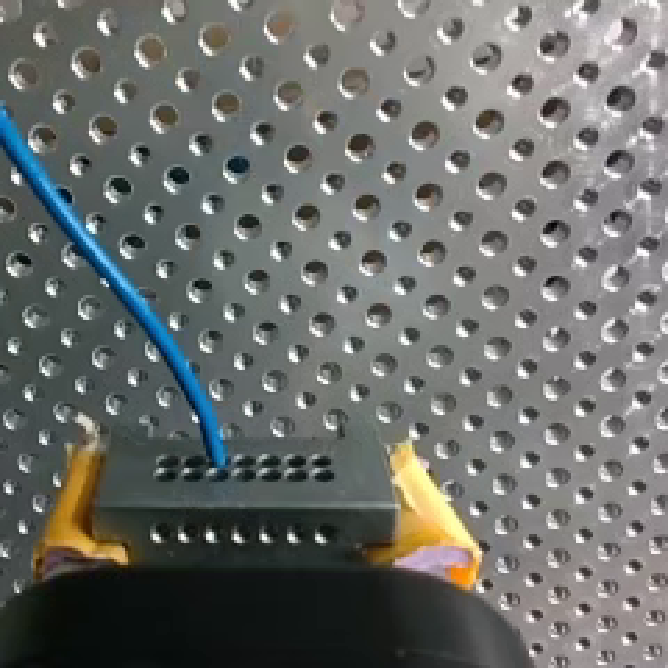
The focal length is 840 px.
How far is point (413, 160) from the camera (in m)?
0.27
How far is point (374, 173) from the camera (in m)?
0.27
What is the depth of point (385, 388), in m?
0.31
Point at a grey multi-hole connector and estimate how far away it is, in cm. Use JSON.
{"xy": [293, 507], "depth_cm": 11.0}
